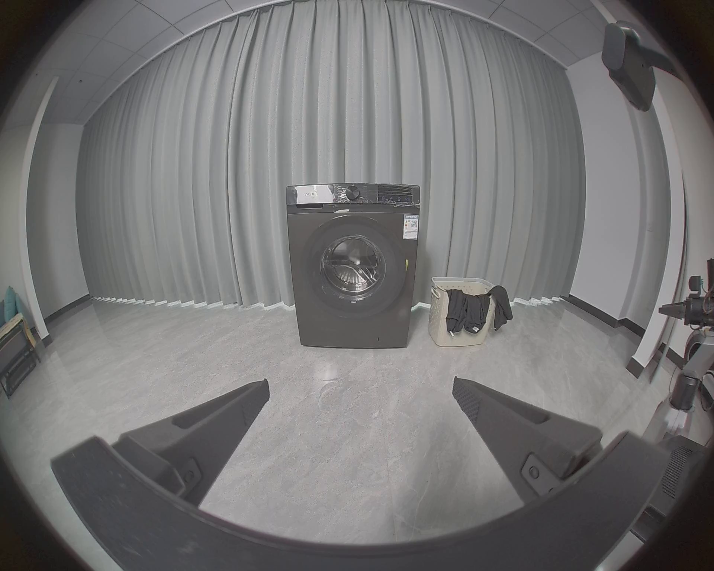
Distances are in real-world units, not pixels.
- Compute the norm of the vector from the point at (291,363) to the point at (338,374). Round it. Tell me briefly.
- Close to 10 inches.
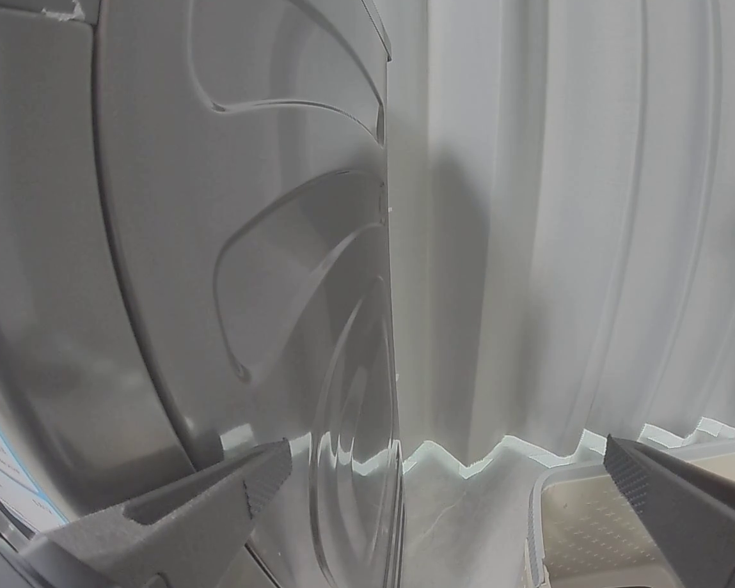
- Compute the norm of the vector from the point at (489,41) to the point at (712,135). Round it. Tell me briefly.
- Close to 18 inches.
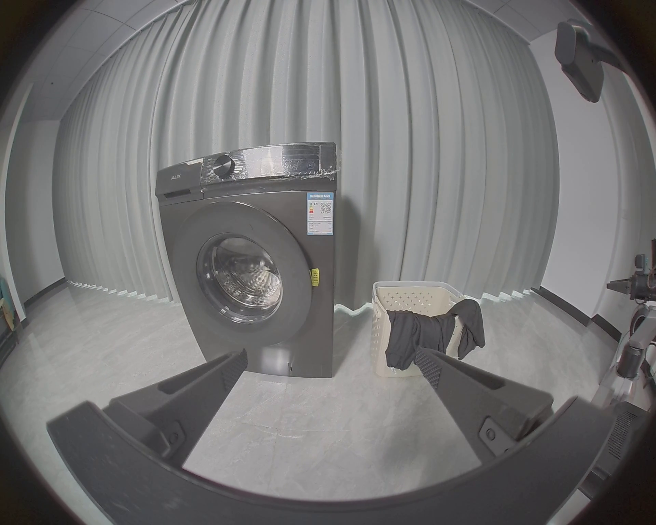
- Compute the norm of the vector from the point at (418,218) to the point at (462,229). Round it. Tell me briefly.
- Close to 15 inches.
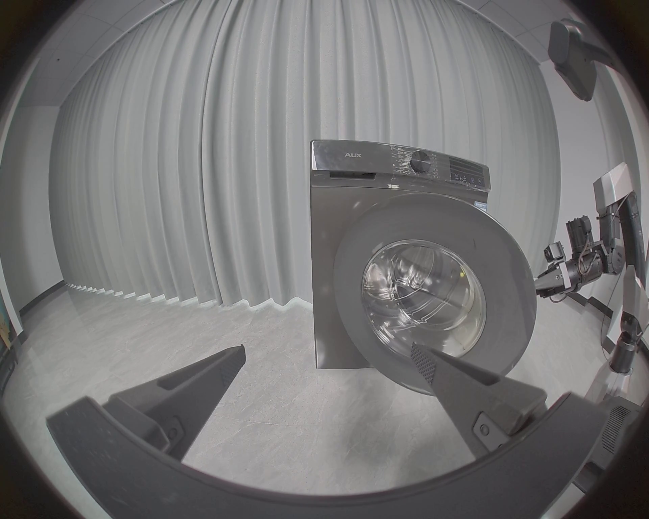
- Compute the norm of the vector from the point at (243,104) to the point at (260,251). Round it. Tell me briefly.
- Close to 35 inches.
